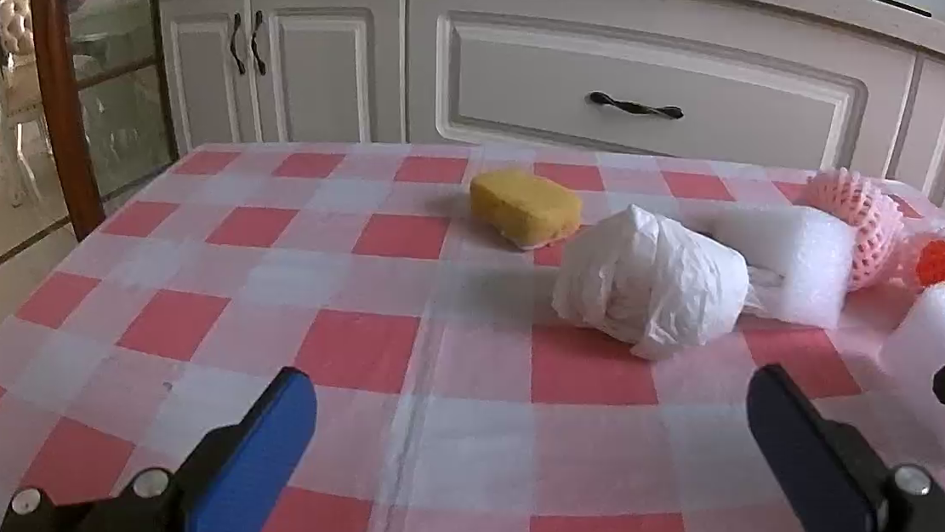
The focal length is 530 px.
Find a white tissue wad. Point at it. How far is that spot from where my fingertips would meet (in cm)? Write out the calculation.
Where the fingertips would meet: at (531, 361), depth: about 13.1 cm
White tissue wad: at (640, 277), depth: about 22.0 cm
Ahead = object depth - fingertip depth = 22.0 - 13.1 = 8.9 cm
Right of the fingertips: about 4.6 cm
Down from the fingertips: about -1.3 cm
Distance = sqrt(ahead^2 + right^2 + down^2) = sqrt(8.9^2 + 4.6^2 + (-1.3)^2) = 10.1 cm
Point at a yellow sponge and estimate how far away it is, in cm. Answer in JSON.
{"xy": [532, 212], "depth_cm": 31.8}
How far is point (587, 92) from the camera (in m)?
0.719
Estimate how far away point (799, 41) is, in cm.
57.6
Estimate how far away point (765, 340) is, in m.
0.265
